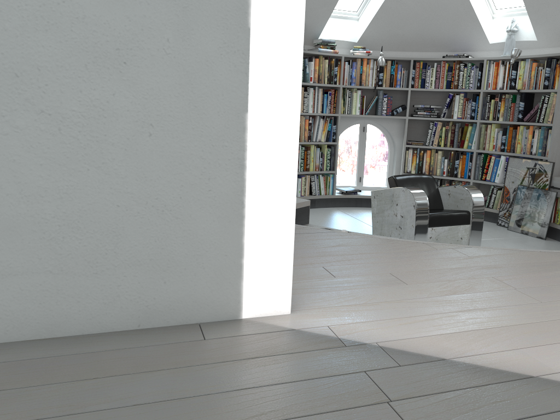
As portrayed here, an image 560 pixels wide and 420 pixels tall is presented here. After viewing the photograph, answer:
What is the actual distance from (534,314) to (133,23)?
5.06 feet

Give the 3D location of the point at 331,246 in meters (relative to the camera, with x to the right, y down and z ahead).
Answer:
(0.25, 0.25, 2.33)

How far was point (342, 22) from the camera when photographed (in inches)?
255

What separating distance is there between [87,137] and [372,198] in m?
3.96

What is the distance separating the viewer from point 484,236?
5.47 meters

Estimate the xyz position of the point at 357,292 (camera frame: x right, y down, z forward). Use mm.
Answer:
(284, 353, 1765)

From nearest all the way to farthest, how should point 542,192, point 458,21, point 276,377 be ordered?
point 276,377
point 542,192
point 458,21

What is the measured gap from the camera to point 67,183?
1278 millimetres

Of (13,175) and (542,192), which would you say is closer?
(13,175)

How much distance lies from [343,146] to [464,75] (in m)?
27.0

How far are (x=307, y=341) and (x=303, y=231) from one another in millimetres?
1240

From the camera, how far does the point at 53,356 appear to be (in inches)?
49.0

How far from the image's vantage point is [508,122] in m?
5.92

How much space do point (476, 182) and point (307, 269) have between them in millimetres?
5105

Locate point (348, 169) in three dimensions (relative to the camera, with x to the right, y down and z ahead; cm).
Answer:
(473, -177, 3343)

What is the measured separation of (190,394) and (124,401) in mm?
143

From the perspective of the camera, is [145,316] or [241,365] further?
[145,316]

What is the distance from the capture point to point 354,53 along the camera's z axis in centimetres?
644

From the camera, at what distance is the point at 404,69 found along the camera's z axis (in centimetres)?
675

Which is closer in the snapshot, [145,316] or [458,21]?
[145,316]

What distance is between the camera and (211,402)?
42.5 inches

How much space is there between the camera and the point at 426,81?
21.1 feet

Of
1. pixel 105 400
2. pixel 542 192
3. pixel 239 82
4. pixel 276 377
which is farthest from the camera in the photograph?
pixel 542 192
